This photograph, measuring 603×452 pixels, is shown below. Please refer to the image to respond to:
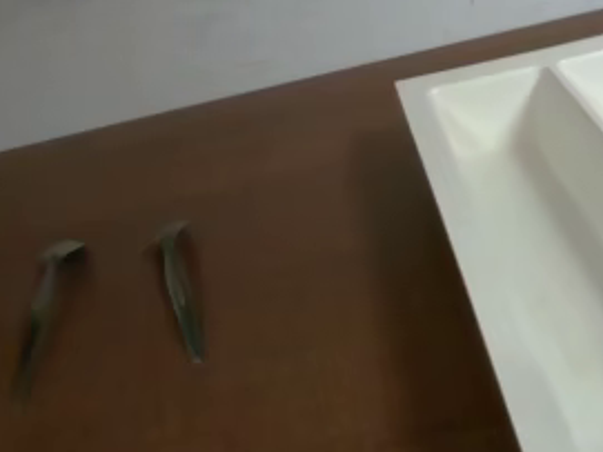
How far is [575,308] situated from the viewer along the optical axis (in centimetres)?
33.4

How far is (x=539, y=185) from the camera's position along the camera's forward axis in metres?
0.414

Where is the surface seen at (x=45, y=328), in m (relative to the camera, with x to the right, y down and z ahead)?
(-0.145, 0.057, 0.416)

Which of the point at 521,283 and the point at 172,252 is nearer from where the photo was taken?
the point at 521,283

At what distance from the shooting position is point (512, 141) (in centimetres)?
44.5

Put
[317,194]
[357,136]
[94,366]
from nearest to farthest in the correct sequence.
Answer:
1. [94,366]
2. [317,194]
3. [357,136]

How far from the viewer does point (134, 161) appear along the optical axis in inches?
22.12

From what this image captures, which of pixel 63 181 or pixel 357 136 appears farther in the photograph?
pixel 63 181

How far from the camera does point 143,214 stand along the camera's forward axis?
49.2 cm

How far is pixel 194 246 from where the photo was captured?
44.7cm

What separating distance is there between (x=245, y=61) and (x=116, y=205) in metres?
0.175

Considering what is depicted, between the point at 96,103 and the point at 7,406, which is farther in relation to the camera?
the point at 96,103

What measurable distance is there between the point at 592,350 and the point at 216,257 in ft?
0.708

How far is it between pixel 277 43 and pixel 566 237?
314 millimetres

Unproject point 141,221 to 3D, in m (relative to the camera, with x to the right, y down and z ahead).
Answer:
(-0.107, -0.004, 0.487)

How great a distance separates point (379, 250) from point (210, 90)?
0.280m

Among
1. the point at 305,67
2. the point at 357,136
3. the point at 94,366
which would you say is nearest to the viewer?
the point at 94,366

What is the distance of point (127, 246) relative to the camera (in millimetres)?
466

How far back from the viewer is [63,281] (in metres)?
0.450

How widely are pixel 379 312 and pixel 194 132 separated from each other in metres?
0.277

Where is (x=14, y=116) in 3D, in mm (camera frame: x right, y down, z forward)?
(-246, -94, 621)

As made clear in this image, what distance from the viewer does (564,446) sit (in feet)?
0.704

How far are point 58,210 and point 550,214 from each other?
33.9 centimetres
